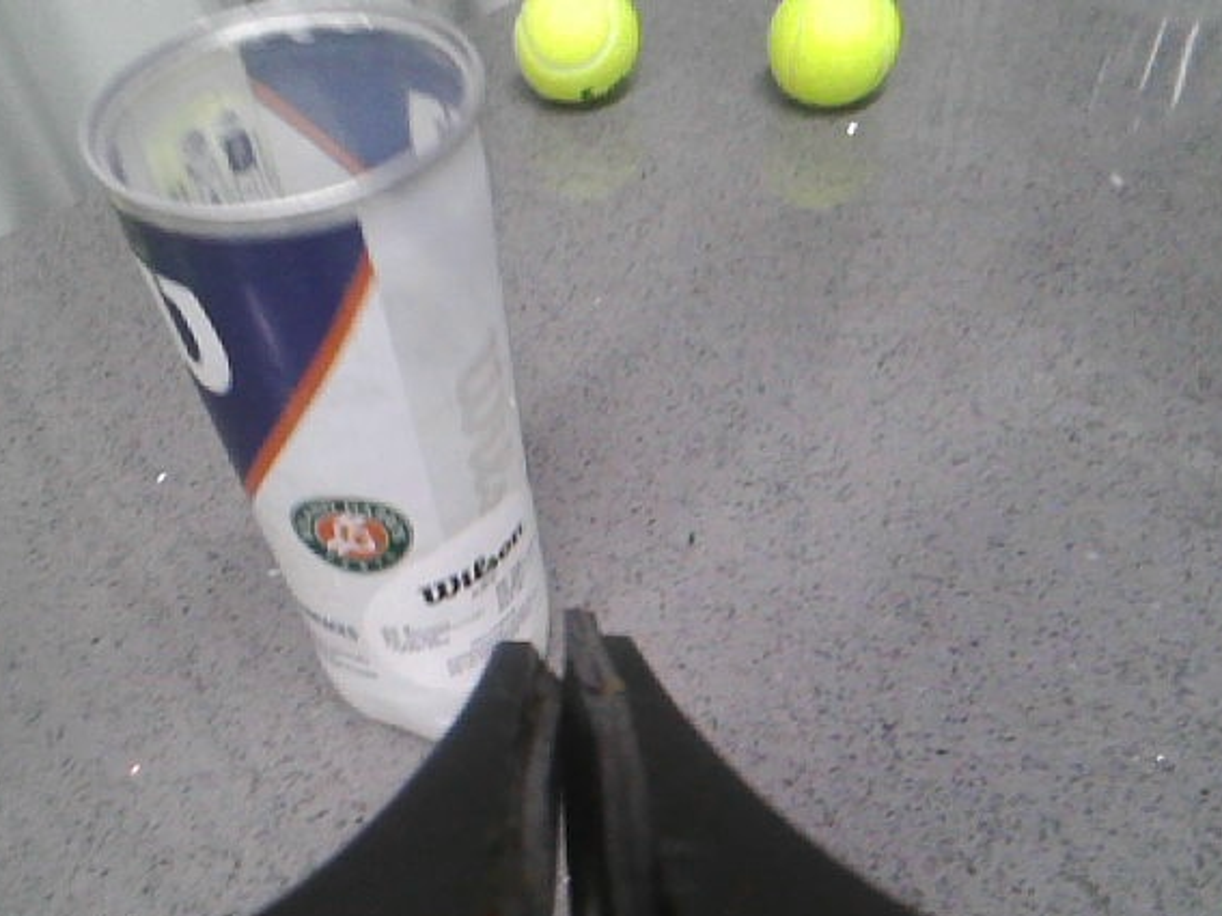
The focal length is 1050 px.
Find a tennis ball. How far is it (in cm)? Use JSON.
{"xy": [830, 48], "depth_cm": 54.1}
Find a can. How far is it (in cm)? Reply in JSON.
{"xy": [289, 167], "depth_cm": 24.6}
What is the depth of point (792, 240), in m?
0.499
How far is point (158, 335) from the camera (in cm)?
50.6
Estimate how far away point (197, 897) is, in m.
0.316
